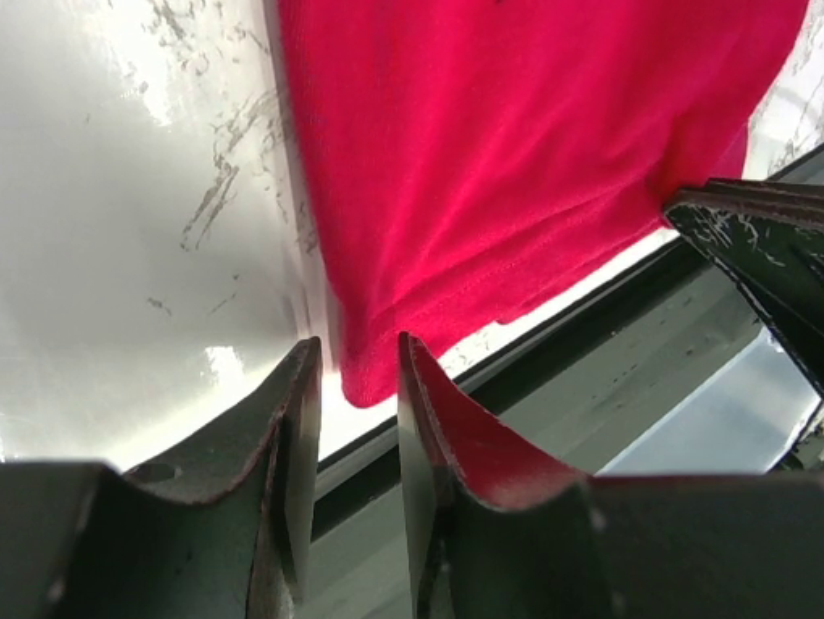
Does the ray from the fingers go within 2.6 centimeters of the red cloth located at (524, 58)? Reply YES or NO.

NO

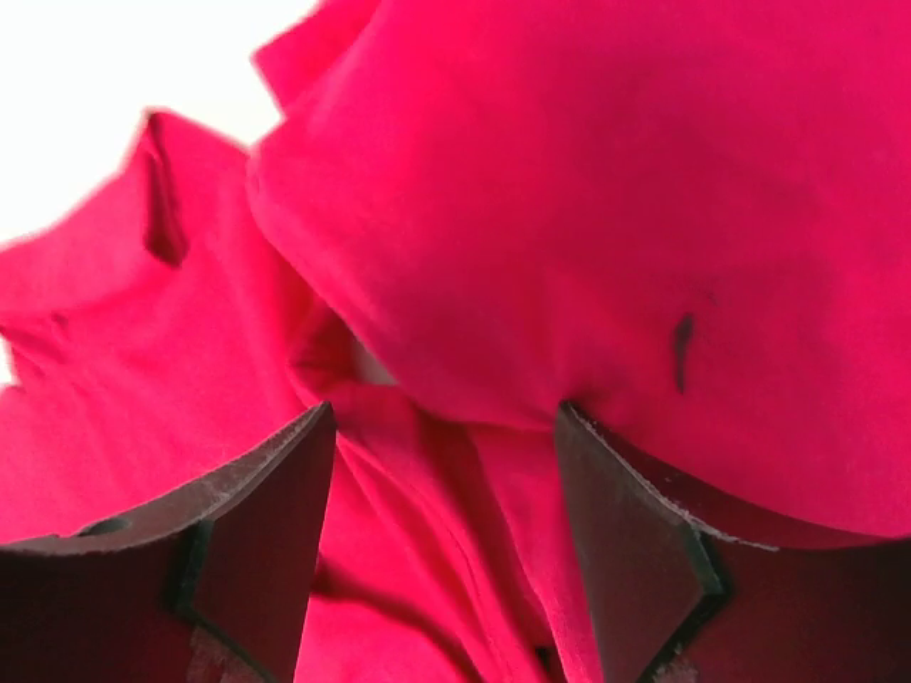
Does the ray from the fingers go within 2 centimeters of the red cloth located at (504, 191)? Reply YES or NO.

NO

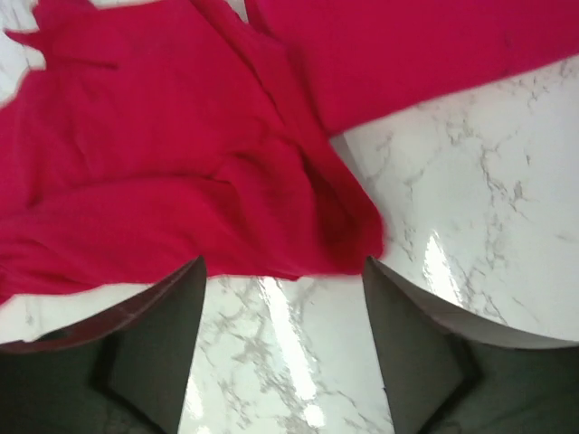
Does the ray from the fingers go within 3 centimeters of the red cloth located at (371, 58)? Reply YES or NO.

NO

